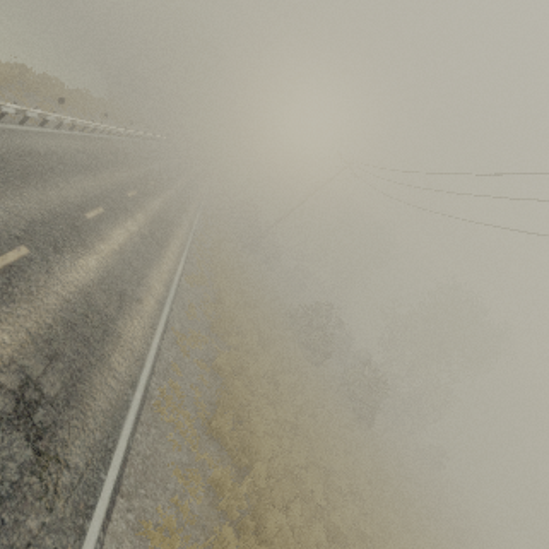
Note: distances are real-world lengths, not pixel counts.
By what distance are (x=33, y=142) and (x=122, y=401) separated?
10779 mm

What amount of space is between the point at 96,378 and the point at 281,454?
7.69 meters

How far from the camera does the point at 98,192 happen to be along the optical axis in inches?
772

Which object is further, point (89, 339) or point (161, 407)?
point (161, 407)

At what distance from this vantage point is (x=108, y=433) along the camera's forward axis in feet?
30.6

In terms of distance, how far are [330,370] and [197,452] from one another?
88.9 ft

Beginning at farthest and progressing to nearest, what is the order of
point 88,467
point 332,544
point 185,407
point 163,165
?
point 163,165 → point 332,544 → point 185,407 → point 88,467

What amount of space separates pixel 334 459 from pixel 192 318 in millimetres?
7250

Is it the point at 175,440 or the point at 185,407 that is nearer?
the point at 175,440

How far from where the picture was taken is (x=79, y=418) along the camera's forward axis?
8.85 m

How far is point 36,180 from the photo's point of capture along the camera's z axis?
14955mm

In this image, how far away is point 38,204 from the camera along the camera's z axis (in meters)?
13.7

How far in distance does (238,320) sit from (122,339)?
13.6 meters

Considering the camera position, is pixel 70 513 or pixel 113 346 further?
pixel 113 346

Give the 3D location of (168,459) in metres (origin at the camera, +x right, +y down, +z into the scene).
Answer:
(-2.02, 3.48, 10.84)

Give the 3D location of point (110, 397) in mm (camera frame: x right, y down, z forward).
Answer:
(-2952, 2179, 10165)

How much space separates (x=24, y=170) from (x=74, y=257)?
3460mm

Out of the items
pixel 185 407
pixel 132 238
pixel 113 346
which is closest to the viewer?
pixel 113 346

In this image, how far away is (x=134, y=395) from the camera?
436 inches

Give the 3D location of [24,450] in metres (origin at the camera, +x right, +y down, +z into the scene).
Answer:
(-3.17, 2.21, 7.27)

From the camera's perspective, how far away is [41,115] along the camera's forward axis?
18.3 metres
